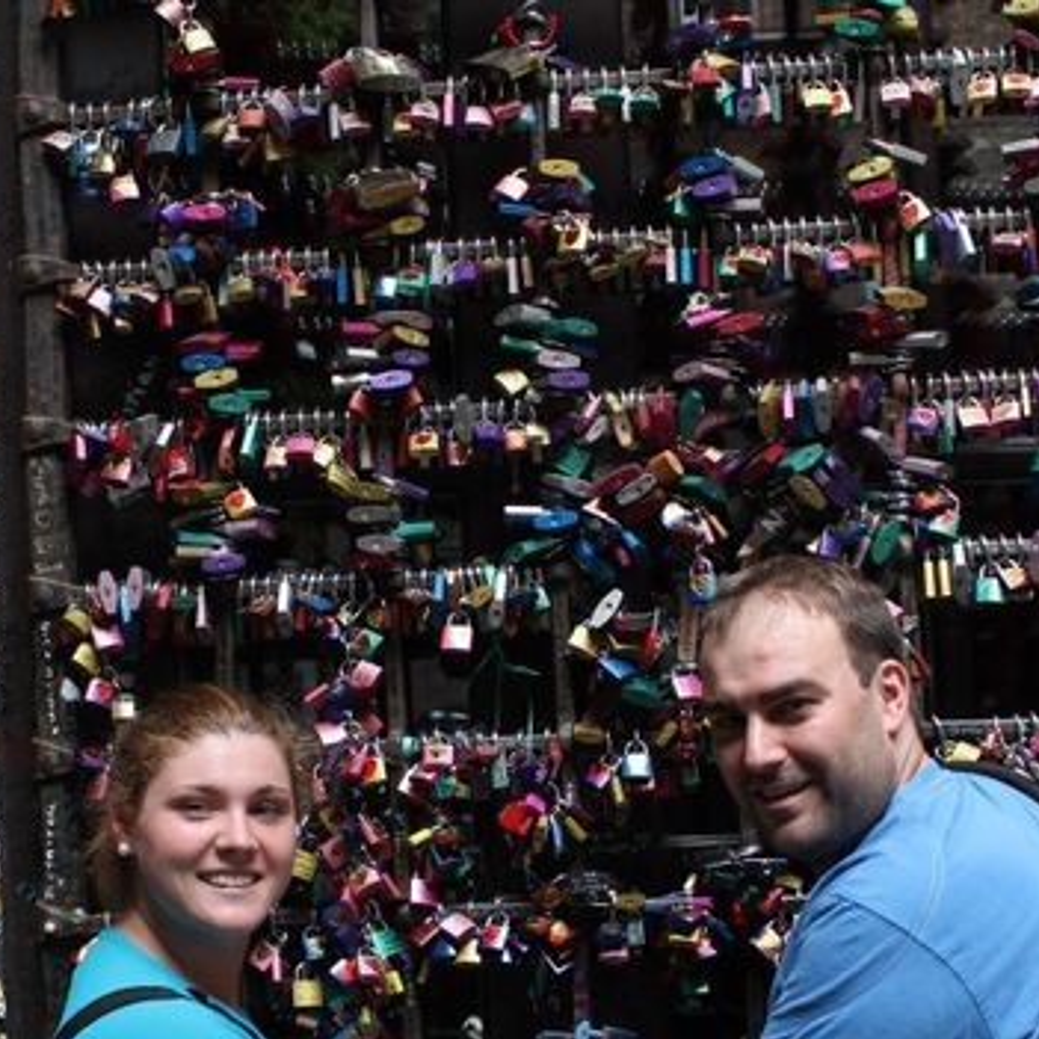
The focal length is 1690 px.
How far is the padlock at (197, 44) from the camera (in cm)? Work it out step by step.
Edges: (193, 18), (193, 78)
True size: about 10.4 cm
Size in pixels = 78 - 18 = 60 px
Distance from the camera = focal length * true size / size in pixels = 1690 * 10.4 / 60 = 292.9 cm
